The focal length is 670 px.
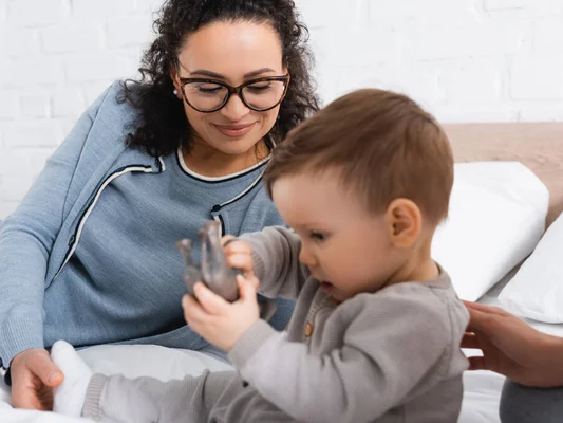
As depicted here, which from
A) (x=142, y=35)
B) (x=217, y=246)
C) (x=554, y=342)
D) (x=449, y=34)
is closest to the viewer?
(x=217, y=246)

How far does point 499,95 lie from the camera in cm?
177

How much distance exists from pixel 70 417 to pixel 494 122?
1360 millimetres

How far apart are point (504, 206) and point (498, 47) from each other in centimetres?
53

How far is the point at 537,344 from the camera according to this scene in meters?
0.83

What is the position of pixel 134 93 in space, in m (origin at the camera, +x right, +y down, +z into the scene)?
(-0.31, -0.25, 1.41)

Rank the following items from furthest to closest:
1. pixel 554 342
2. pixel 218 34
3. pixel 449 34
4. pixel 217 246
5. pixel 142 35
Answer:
pixel 142 35
pixel 449 34
pixel 218 34
pixel 554 342
pixel 217 246

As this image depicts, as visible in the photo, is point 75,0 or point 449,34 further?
point 75,0

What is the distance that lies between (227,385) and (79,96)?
184 centimetres

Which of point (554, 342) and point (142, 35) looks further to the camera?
point (142, 35)

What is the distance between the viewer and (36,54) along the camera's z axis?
2.50m

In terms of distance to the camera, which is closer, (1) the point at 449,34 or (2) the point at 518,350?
(2) the point at 518,350

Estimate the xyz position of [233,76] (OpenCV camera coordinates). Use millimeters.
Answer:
(-80, -226, 1125)

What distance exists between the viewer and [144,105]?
53.7 inches

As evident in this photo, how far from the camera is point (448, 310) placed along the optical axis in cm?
70

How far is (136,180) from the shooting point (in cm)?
128

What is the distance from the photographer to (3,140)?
2.63 m

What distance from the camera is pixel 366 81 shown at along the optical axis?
1.94 metres

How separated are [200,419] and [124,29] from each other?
69.7 inches

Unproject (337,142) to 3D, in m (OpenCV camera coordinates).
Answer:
(0.06, -0.07, 0.68)

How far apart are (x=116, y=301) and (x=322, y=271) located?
25.7 inches

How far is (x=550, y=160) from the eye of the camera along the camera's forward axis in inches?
63.8

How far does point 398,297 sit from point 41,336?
667 mm
